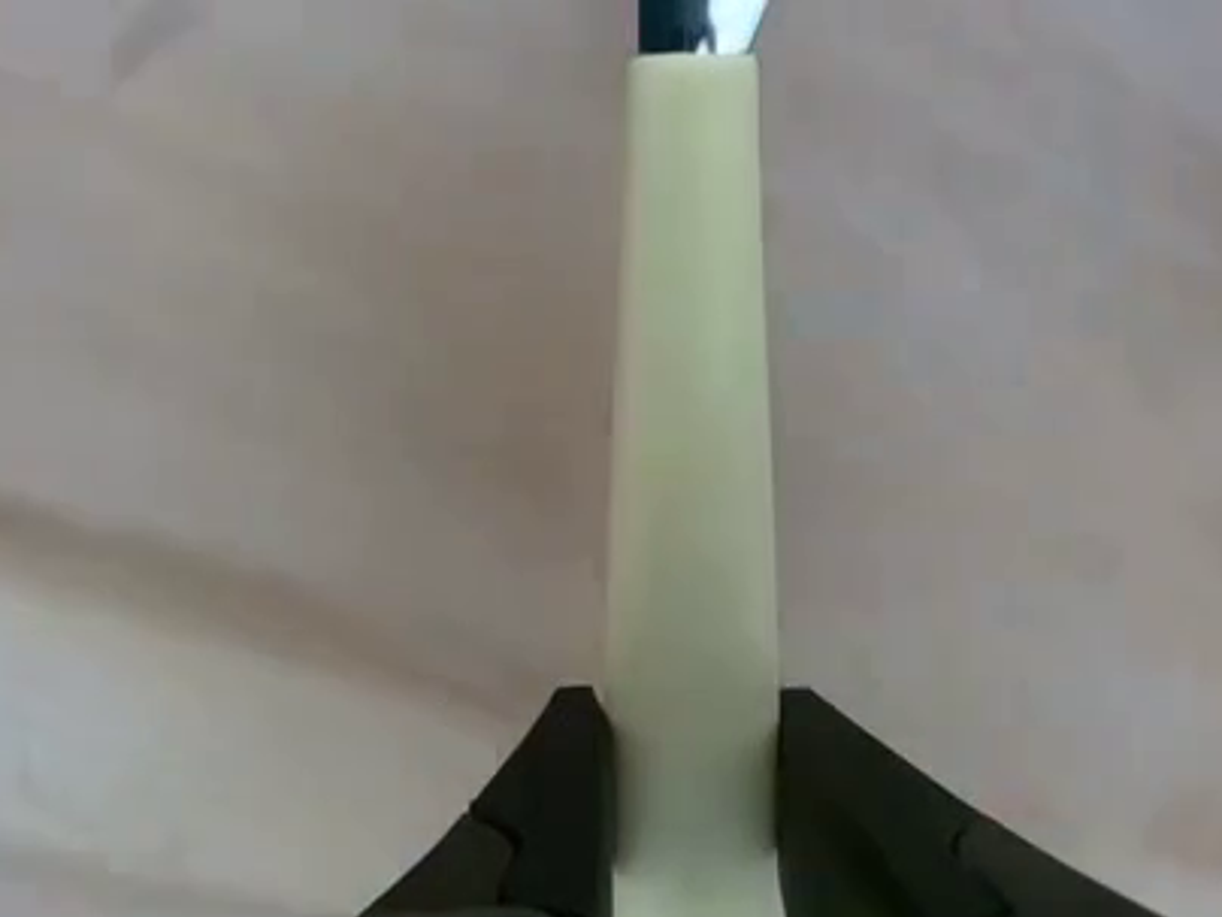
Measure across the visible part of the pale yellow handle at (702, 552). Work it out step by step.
Real size: about 1.6 cm
Endpoints: (609, 552), (772, 552)
Size in the image = 772 - 609 = 163 px
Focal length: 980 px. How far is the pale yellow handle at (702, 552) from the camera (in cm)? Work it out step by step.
Distance = focal length * real size / size in the image = 980 * 1.6 / 163 = 9.6 cm
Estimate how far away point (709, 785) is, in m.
0.091
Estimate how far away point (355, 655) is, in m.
0.127
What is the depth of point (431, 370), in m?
0.115
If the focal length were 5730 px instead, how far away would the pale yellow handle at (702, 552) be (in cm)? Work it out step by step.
Distance = focal length * real size / size in the image = 5730 * 1.6 / 163 = 56.2 cm
